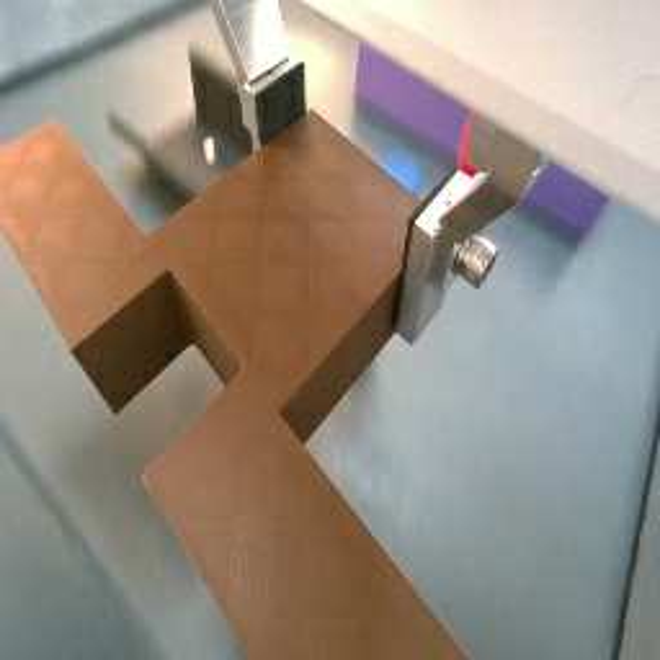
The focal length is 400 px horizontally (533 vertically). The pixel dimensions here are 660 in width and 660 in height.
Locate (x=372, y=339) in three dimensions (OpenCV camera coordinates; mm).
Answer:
(16, 2, 132)

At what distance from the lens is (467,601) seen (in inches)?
7.73

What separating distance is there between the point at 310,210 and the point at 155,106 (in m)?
0.31

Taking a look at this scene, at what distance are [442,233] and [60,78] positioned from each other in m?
0.43

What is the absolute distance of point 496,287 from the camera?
30.0 centimetres

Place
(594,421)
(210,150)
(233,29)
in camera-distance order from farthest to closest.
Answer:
(210,150), (594,421), (233,29)

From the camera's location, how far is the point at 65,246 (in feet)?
0.41

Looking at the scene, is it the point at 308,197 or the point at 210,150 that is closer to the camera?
the point at 308,197

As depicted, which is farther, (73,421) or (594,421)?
(594,421)

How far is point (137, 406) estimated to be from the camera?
23.1 cm

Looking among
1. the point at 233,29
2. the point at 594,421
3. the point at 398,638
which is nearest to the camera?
the point at 398,638

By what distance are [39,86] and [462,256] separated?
16.84 inches

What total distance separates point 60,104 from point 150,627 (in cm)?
35.2

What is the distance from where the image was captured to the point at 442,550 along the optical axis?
0.680 ft

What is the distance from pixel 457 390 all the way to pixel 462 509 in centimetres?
5.8

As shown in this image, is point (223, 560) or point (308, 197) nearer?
point (223, 560)

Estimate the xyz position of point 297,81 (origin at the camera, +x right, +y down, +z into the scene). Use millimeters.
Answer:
(-9, -69, 148)

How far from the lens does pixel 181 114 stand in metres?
0.37

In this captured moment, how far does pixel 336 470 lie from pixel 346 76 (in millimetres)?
334

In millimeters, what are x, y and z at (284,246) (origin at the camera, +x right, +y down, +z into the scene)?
(-12, -20, 128)

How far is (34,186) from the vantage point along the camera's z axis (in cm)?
13.6

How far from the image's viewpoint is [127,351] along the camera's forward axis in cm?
12.5

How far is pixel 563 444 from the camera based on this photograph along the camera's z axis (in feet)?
0.79
